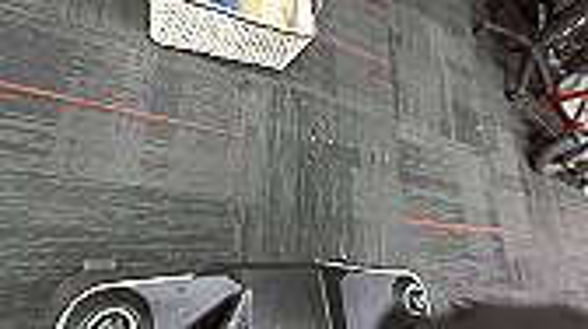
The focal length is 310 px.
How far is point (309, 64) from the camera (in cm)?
105.6
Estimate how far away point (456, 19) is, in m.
1.69
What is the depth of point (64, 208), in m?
0.62
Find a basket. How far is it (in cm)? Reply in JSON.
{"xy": [204, 26], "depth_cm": 75.1}
